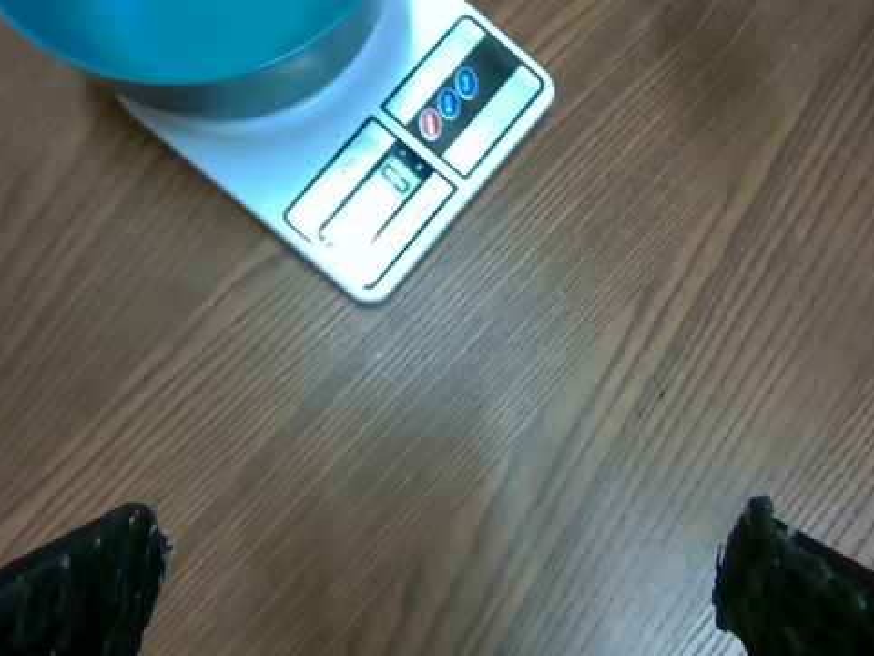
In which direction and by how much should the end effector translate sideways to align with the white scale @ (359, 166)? Left: 45 millimeters.
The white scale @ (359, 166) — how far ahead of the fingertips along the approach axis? 220 millimeters.
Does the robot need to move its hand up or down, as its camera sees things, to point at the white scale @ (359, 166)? Up.
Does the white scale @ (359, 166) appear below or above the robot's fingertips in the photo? Above.
